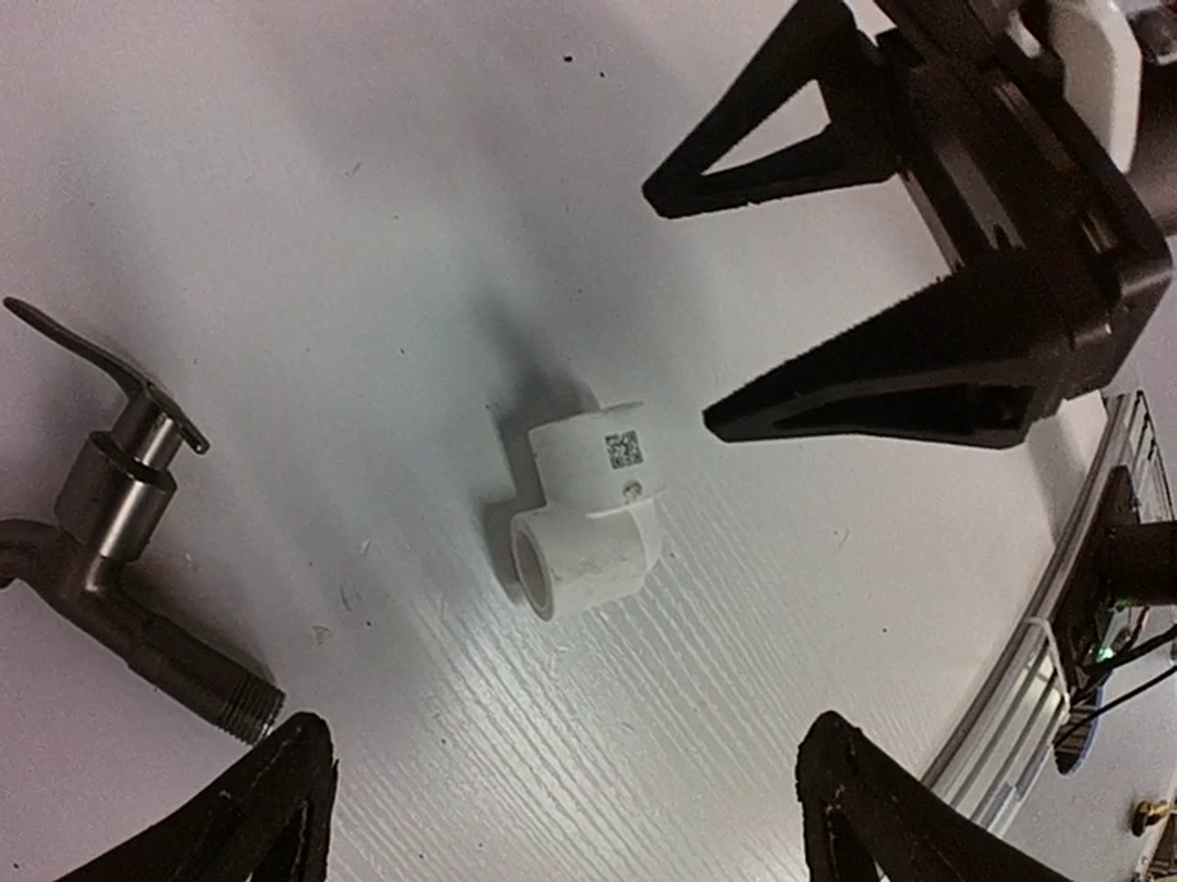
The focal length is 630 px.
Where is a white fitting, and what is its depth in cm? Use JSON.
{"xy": [585, 550], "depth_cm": 17.3}
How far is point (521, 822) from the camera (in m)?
0.182
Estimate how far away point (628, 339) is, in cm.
22.9
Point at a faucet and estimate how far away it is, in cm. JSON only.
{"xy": [116, 495], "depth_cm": 13.0}
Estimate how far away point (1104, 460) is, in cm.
39.5
